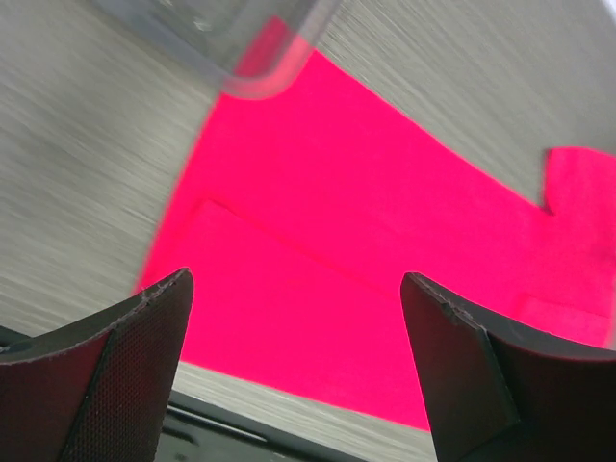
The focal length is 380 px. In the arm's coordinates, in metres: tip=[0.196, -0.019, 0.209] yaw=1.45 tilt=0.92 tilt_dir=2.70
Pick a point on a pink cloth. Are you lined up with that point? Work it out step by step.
Pink cloth: at (315, 196)
Spot straight below the gripper: (213, 249)
Offset right in the image ≈ 0.097 m
Offset up in the image ≈ 0.049 m
Image right, in the arm's axes = (cos(yaw), sin(yaw)) = (cos(1.45), sin(1.45)) = (0.121, 0.993)
Image up, in the arm's axes = (-sin(yaw), cos(yaw)) = (-0.993, 0.121)
Move = offset right × image right + offset up × image up = 0.097 × (0.121, 0.993) + 0.049 × (-0.993, 0.121) = (-0.037, 0.102) m
Target = tip + move = (0.196, -0.019) + (-0.037, 0.102) = (0.159, 0.083) m
Distance to move = √((-0.037)² + 0.102²) = 0.109 m
Lined up (within 0.02 m)? 0.109 ≥ 0.02, so no
